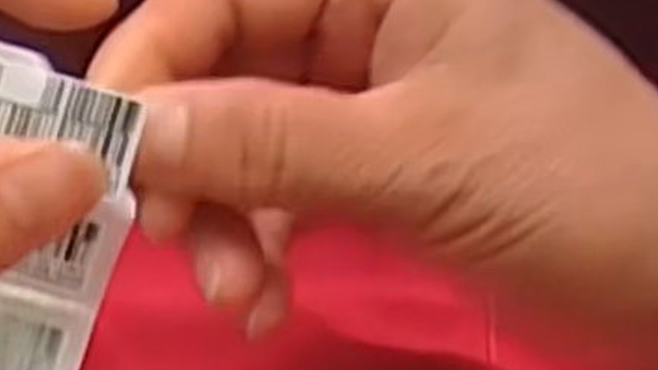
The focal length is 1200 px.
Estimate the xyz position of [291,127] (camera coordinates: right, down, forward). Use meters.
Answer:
(-0.007, -0.010, 0.208)

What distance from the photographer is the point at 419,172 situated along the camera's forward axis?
0.686 feet

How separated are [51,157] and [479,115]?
0.243ft

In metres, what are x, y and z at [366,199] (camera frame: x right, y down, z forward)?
(0.006, 0.002, 0.210)

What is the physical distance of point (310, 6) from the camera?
0.748 ft

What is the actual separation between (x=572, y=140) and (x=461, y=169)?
2.1 centimetres

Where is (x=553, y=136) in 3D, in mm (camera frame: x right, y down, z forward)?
(39, -9, 213)

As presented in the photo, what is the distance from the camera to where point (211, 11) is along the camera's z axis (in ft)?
0.738

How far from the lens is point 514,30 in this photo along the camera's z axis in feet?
0.721

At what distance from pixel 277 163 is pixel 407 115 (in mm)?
24

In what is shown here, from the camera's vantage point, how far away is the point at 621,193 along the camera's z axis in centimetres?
21.2

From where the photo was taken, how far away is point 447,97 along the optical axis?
0.214m

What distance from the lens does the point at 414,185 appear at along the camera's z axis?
20.9cm

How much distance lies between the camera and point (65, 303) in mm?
226

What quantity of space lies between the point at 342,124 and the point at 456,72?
0.078ft

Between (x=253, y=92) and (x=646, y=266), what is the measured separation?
2.93 inches

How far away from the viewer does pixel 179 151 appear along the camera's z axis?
8.30 inches

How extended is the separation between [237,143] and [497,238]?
0.048 metres
